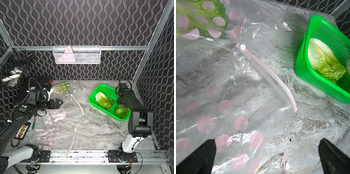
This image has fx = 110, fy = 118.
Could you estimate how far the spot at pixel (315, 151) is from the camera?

Roughly 36 centimetres

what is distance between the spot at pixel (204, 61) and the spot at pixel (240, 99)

Roughly 13 centimetres

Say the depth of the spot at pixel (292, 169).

Roughly 32 centimetres

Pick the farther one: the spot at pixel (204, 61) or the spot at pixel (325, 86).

The spot at pixel (325, 86)

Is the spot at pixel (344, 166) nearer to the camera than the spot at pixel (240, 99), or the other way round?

The spot at pixel (344, 166)

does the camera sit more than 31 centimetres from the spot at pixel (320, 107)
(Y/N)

Y

